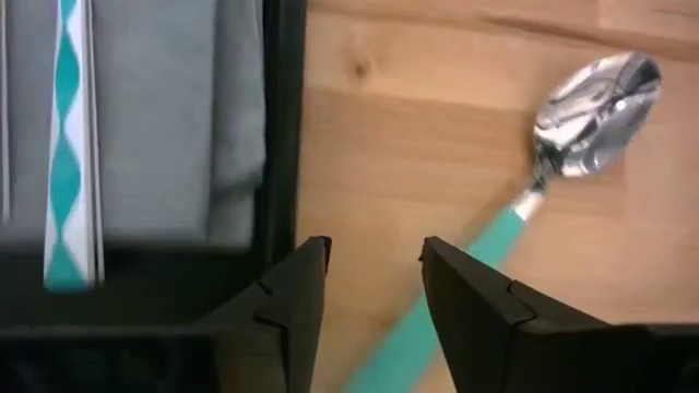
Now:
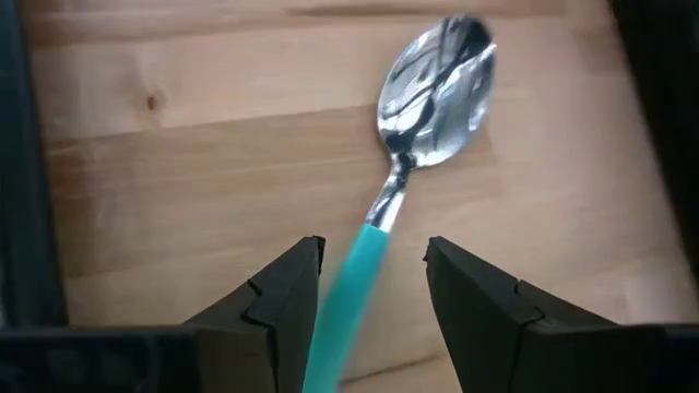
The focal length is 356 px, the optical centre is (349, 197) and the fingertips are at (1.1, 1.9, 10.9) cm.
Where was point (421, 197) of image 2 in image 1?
[553, 199]
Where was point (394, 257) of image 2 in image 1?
[523, 241]
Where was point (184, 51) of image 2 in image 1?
[391, 34]
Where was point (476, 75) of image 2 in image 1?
[641, 108]
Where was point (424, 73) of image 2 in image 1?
[599, 95]
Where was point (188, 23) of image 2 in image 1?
[399, 10]
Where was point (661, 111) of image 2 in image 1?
out of view
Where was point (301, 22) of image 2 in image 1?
[486, 28]
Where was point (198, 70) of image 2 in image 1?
[399, 51]
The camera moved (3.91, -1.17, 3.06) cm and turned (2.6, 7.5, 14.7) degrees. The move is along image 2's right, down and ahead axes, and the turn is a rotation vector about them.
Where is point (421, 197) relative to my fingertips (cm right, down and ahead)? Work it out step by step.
Same point in image 1: (553, 199)
Lens distortion: small
With the camera's turn undone = (553, 199) rotated by (-2.6, -7.5, -14.7) degrees = (492, 172)
Parallax in x = 492 - 421 = 71 px
Pixels from centre = 492 - 349 = 143 px
Depth = (focal length * move right - pixels from centre * move ahead) / parallax = (356 * 3.91 - 143 * 3.06) / 71 = (1391.96 - 437.58) / 71 = 954.38 / 71 = 13.4 cm
Right of the camera = (x - centre x) * depth / focal length = (421 - 349) * 13.4 / 356 = 2.7 cm
Down from the camera = (y - centre y) * depth / focal length = (197 - 197) * 13.4 / 356 = 0.0 cm
From the fingertips = (right, down, depth) - fingertips = (2.7, 0.0, 13.4) - (1.1, 1.9, 10.9) = (1.6, -1.9, 2.5) cm
If I closed now, would that point be between the fingertips? no
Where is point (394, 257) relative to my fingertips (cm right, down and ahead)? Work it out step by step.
Same point in image 1: (523, 241)
Lens distortion: small
With the camera's turn undone = (523, 241) rotated by (-2.6, -7.5, -14.7) degrees = (476, 217)
Parallax in x = 476 - 394 = 82 px
Pixels from centre = 476 - 349 = 127 px
Depth = (focal length * move right - pixels from centre * move ahead) / parallax = (356 * 3.91 - 127 * 3.06) / 82 = (1391.96 - 388.62) / 82 = 1003.34 / 82 = 12.2 cm
Right of the camera = (x - centre x) * depth / focal length = (394 - 349) * 12.2 / 356 = 1.5 cm
Down from the camera = (y - centre y) * depth / focal length = (257 - 197) * 12.2 / 356 = 2.1 cm
From the fingertips = (right, down, depth) - fingertips = (1.5, 2.1, 12.2) - (1.1, 1.9, 10.9) = (0.4, 0.2, 1.3) cm
If I closed now, would that point be between the fingertips? maybe
